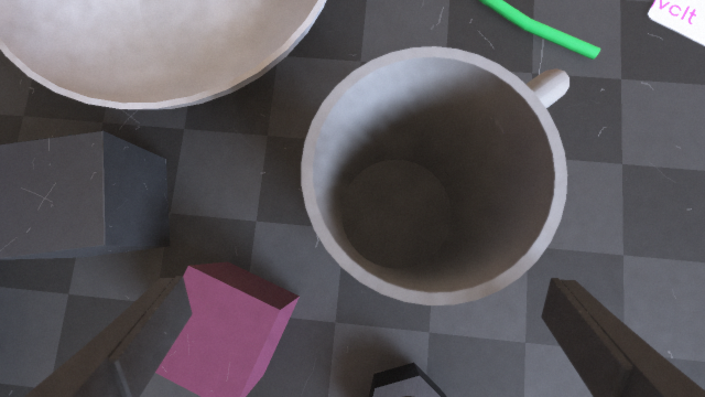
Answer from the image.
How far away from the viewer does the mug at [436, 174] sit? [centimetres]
~19.5 centimetres
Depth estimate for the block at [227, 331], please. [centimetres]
~15.1 centimetres
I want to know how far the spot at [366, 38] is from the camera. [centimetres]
~21.6 centimetres
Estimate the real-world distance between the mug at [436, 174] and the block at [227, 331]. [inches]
~5.1 inches
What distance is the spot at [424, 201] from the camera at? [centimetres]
~19.7 centimetres
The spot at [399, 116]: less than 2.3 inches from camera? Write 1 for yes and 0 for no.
0
